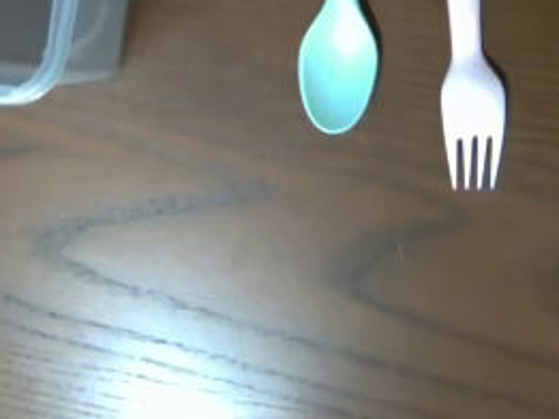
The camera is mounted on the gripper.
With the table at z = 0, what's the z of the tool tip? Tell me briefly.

I'd estimate 0.220 meters.

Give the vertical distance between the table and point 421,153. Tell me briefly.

Its height is 0.000 meters.

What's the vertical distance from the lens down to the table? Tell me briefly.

The camera is at 0.310 meters.

